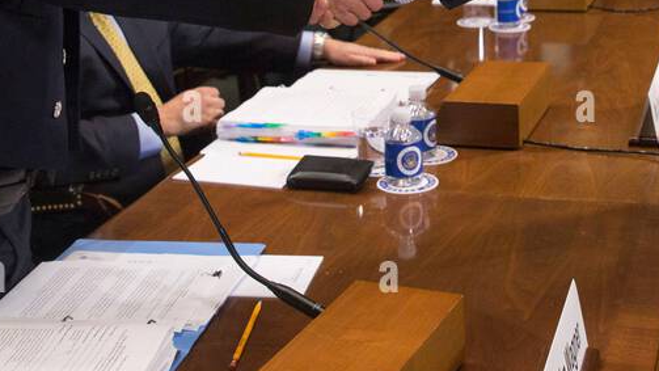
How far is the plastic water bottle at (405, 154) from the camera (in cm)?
206.6
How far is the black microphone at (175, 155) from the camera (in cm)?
164.6
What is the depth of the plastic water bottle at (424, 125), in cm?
215.0
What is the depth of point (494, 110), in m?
2.268
